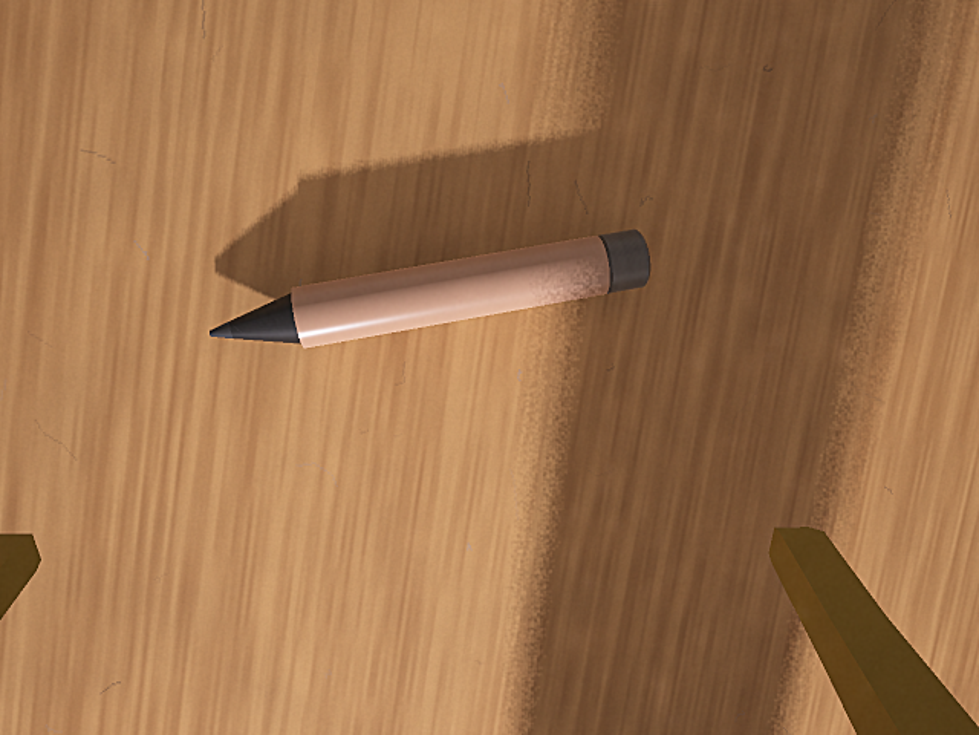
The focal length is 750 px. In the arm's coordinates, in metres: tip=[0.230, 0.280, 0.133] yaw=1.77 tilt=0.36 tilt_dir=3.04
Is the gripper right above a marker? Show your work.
Marker: pixel (447, 291)
Spot straight below the gripper: (398, 402)
Error right in the image ≈ 0.014 m
Error up in the image ≈ 0.035 m
Image right, in the arm's axes = (cos(yaw), sin(yaw)) = (cos(1.77), sin(1.77)) = (-0.198, 0.980)
Image up, in the arm's axes = (-sin(yaw), cos(yaw)) = (-0.980, -0.198)
Move = error right × image right + error up × image up = 0.014 × (-0.198, 0.980) + 0.035 × (-0.980, -0.198) = (-0.037, 0.007) m
New position = tip + move = (0.230, 0.280) + (-0.037, 0.007) = (0.193, 0.287) m
Distance to move = √((-0.037)² + 0.007²) = 0.038 m
Lined up (within 0.02 m)? 0.038 ≥ 0.02, so no
